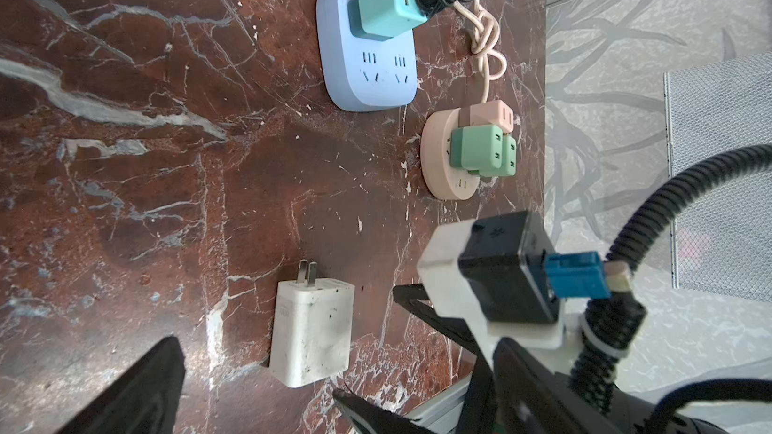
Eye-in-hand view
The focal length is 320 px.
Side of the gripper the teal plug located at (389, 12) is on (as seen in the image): right
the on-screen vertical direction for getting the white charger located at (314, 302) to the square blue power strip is up
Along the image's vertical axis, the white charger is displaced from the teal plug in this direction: down.
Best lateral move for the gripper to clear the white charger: right.
